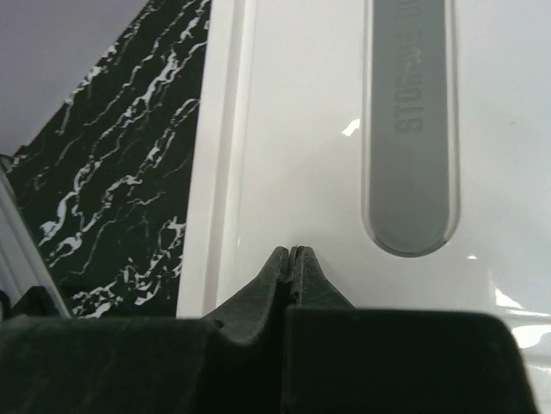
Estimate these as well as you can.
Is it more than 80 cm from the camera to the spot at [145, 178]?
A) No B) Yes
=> A
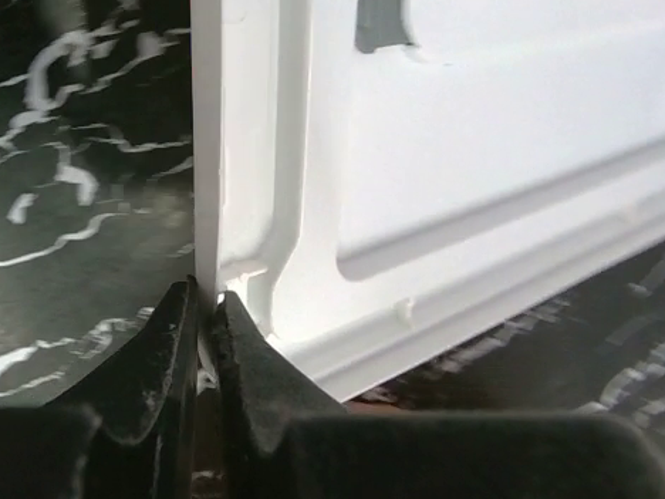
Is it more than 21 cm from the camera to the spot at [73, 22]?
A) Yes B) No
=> B
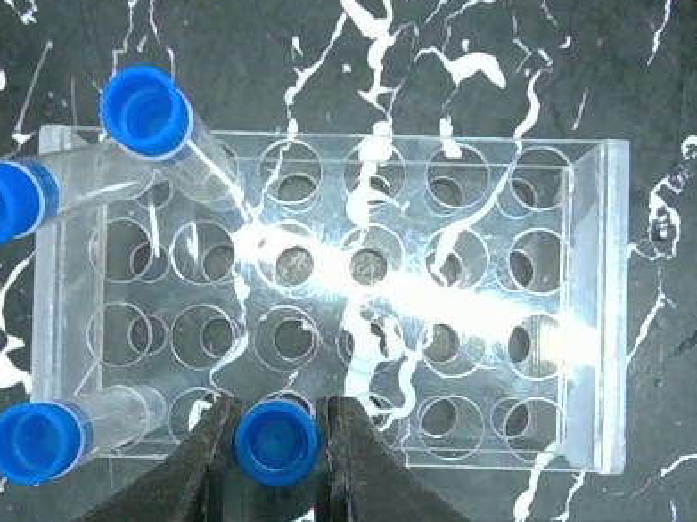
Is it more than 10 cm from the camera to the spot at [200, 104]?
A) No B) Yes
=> B
